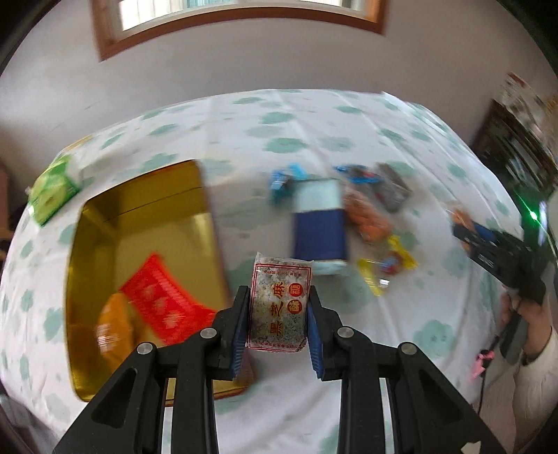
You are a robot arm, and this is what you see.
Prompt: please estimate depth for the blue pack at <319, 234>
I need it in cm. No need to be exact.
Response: 21 cm

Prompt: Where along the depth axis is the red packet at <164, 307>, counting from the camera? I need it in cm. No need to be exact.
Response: 17 cm

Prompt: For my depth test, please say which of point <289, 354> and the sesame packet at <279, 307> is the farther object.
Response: Point <289, 354>

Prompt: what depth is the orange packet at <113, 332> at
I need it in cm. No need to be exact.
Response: 14 cm

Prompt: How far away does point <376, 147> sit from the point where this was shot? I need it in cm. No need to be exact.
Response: 33 cm

